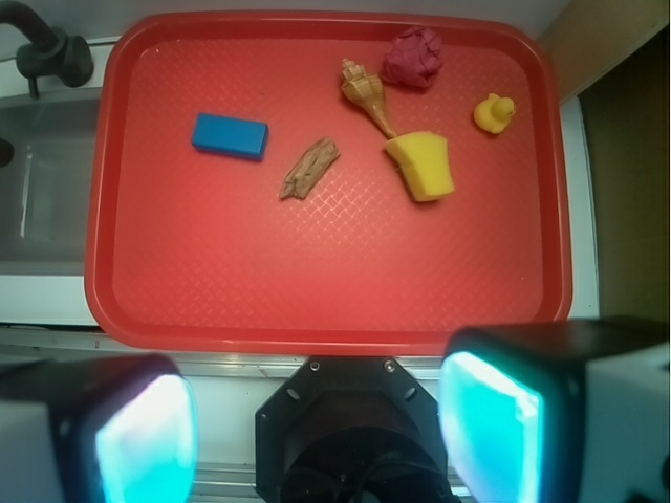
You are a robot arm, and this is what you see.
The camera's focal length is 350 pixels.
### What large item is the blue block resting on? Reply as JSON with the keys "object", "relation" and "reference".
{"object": "blue block", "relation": "on", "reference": "red tray"}

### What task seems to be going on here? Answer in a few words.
Picking up or sorting small objects

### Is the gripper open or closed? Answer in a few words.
Open, fingers apart

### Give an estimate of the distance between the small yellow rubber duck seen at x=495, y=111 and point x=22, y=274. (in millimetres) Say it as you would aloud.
Four hundred forty-four millimetres.

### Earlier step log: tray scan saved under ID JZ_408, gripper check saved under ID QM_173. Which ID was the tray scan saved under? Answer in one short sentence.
The tray scan was saved under ID JZ_408.

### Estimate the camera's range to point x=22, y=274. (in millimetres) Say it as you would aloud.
Two hundred ninety-three millimetres.

